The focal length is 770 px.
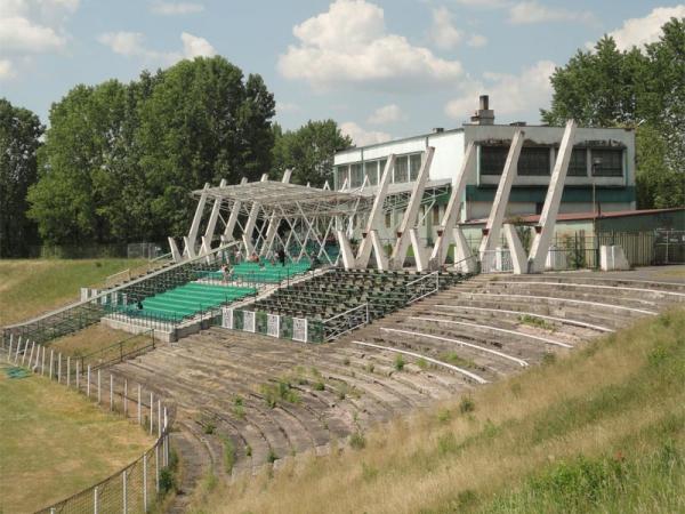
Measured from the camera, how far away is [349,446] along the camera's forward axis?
611 inches

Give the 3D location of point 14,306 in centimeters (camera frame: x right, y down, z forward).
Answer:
(-2404, 364, 5656)

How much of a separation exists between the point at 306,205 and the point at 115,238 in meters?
32.8

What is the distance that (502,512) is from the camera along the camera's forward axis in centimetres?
771

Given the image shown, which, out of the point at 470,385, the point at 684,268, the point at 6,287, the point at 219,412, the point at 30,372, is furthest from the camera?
the point at 6,287

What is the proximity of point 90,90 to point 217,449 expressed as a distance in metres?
61.6

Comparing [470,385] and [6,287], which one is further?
[6,287]

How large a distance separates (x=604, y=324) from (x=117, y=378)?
18.9 meters

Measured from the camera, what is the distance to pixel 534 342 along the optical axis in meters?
19.9

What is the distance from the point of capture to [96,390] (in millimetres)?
29109

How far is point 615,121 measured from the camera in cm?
7162

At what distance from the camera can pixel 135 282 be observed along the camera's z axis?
47781 mm

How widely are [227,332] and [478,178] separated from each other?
723 inches

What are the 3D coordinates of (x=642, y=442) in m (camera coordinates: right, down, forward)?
(3.40, 2.10, 8.76)

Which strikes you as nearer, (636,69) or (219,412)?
(219,412)

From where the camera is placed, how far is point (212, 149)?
64438mm

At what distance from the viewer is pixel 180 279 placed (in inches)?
1934

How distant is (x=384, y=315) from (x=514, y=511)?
20625mm

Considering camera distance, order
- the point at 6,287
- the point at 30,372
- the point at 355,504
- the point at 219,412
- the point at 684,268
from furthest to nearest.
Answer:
1. the point at 6,287
2. the point at 30,372
3. the point at 684,268
4. the point at 219,412
5. the point at 355,504

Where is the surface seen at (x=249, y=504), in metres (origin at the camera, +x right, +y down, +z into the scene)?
(-1.56, 4.13, 12.91)

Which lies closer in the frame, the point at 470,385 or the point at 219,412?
the point at 470,385

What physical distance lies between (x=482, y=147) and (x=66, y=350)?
25.3 m

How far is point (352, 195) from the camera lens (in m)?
40.1
